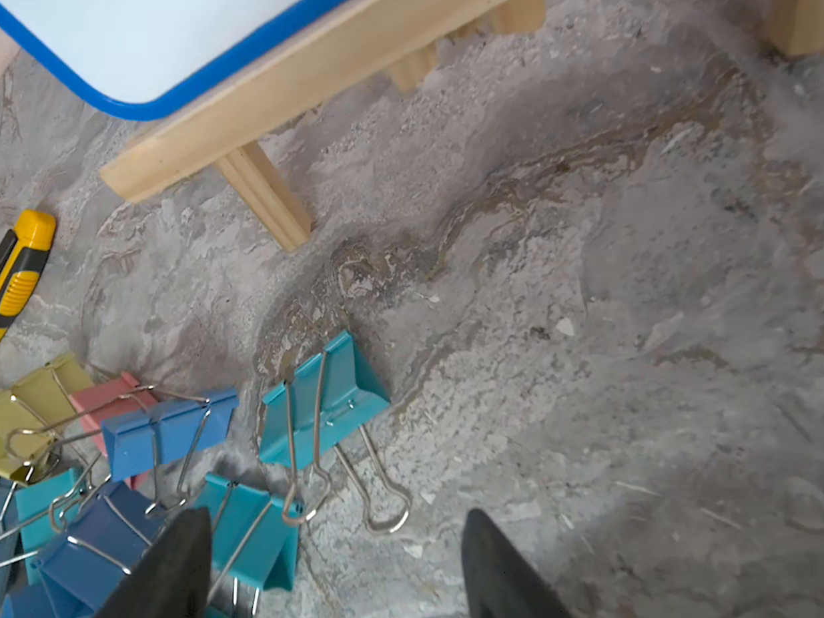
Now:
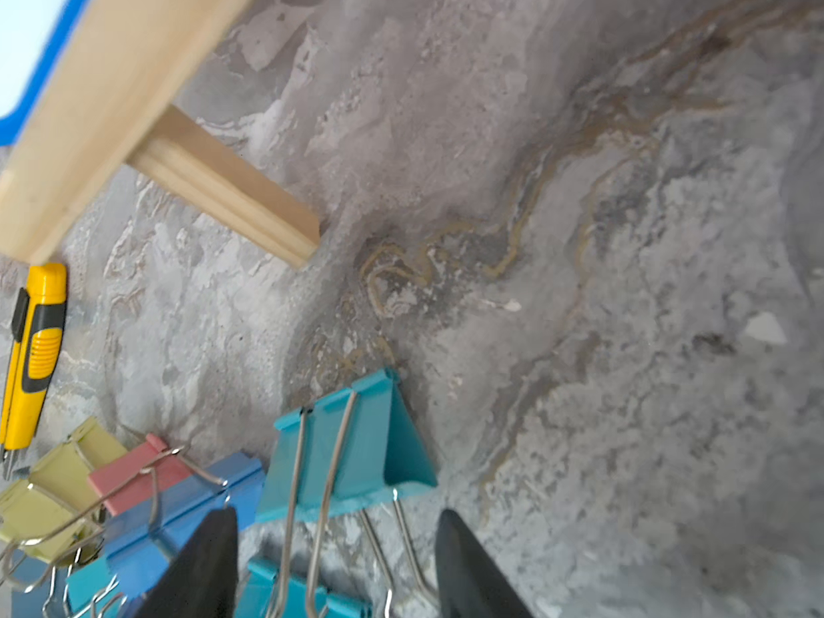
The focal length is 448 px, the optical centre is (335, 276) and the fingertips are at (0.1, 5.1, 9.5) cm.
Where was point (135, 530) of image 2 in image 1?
[136, 420]
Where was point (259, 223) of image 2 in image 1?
[275, 214]
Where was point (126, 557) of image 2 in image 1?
[129, 440]
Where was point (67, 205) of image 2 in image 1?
[179, 169]
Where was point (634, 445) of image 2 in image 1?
[491, 390]
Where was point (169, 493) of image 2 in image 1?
[161, 404]
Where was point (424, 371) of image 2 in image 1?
[370, 336]
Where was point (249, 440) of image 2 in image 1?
[220, 380]
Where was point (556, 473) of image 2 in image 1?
[445, 407]
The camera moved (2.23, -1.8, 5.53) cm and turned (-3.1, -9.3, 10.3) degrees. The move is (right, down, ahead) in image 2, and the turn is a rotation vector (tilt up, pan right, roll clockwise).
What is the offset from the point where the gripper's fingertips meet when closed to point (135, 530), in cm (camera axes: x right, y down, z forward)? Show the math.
Same point in image 1: (136, 420)
Lens distortion: small
With the camera's turn undone = (136, 420) rotated by (3.1, 9.3, -10.3) degrees = (244, 412)
Disparity in y = 412 − 530 = -118 px
Pixels from centre = 412 − 276 = 136 px
Depth = (focal length × move down − pixels from centre × move ahead) / disparity = (448 × (-1.8) − 136 × 5.53) / (-118) = (-806.4 − 752.08) / (-118) = -1558.48 / (-118) = 13.2 cm
Right of the camera ≈ -5.9 cm
Down from the camera ≈ 7.0 cm
Offset = (right, down, depth) − fingertips = (-5.9, 7.0, 13.2) − (0.1, 5.1, 9.5) = (-6.0, 1.9, 3.7) cm
If I closed now, would that point be between the fingertips? no
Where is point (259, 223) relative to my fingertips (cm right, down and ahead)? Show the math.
Same point in image 1: (275, 214)
Lens distortion: small
With the camera's turn undone = (275, 214) rotated by (3.1, 9.3, -10.3) degrees = (335, 195)
Disparity in x = 335 − 259 = 76 px
Pixels from centre = 335 − 335 = 0 px
Depth = (focal length × move right − pixels from centre × move ahead) / disparity = (448 × 2.23 − 0 × 5.53) / 76 = (999.04 − 0) / 76 = 999.04 / 76 = 13.1 cm
Right of the camera ≈ -2.2 cm
Down from the camera ≈ -1.4 cm
Offset = (right, down, depth) − fingertips = (-2.2, -1.4, 13.1) − (0.1, 5.1, 9.5) = (-2.3, -6.5, 3.6) cm
If I closed now, would that point be between the fingertips? no
